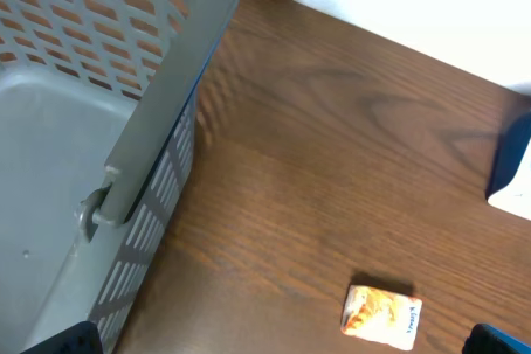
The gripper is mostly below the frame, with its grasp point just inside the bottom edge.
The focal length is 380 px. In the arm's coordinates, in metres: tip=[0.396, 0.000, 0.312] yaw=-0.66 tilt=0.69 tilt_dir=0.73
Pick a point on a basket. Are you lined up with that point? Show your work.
Basket: pixel (49, 82)
Spot straight below the gripper: (235, 308)
Gap right in the image ≈ -0.210 m
Gap up in the image ≈ 0.237 m
Image right, in the arm's axes = (cos(yaw), sin(yaw)) = (cos(-0.66), sin(-0.66)) = (0.790, -0.613)
Image up, in the arm's axes = (-sin(yaw), cos(yaw)) = (0.613, 0.790)
Move = gap right × image right + gap up × image up = -0.210 × (0.790, -0.613) + 0.237 × (0.613, 0.790) = (-0.021, 0.316) m
Target = tip + move = (0.396, 0.000) + (-0.021, 0.316) = (0.375, 0.316) m
Length of the move = √((-0.021)² + 0.316²) = 0.317 m
Lined up (within 0.02 m)? 0.317 ≥ 0.02, so no
